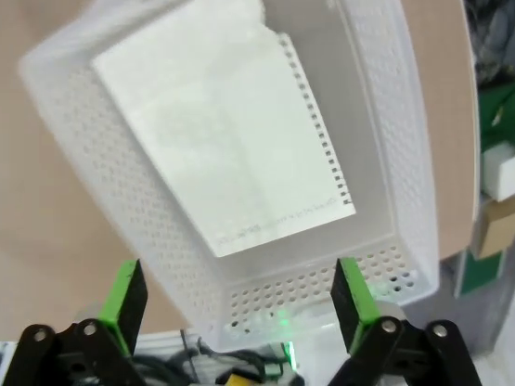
In this image, the depth of the paper is roughly 25 cm.
The real width of the paper is roughly 14 cm.
